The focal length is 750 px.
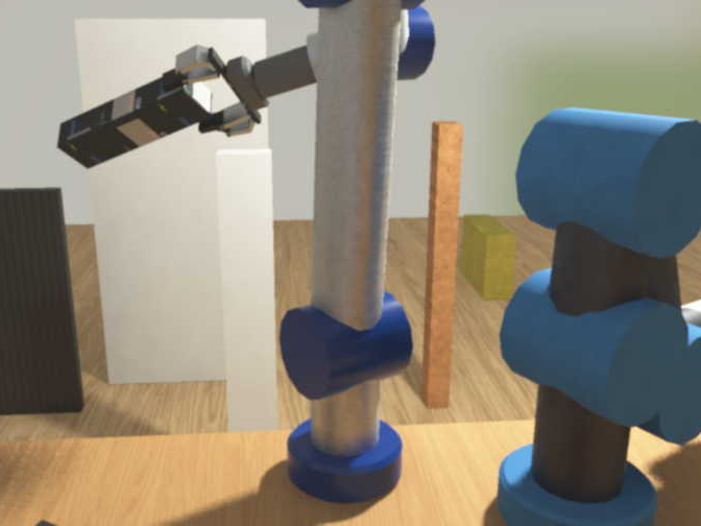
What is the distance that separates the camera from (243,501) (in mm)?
638

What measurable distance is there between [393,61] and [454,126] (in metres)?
1.575

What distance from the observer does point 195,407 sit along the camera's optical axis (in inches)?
91.69

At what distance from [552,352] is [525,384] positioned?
203.3cm

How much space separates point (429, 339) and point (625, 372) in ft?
5.789

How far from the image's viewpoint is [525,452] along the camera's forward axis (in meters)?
0.656

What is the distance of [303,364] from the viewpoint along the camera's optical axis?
62.6cm

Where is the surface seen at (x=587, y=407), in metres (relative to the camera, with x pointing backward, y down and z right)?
(-0.558, 0.106, 0.175)

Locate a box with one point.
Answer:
(133, 121)

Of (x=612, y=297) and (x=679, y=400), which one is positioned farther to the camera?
(x=679, y=400)

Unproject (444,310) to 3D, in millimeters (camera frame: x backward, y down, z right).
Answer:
(-2250, 142, 282)

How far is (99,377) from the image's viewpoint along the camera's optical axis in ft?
8.282

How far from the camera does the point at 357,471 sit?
0.628 metres

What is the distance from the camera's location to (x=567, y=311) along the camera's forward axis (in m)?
0.555

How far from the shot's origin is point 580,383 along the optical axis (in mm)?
542

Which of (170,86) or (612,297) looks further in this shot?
(170,86)

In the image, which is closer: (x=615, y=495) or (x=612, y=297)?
(x=612, y=297)

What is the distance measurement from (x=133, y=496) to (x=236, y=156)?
3.532ft
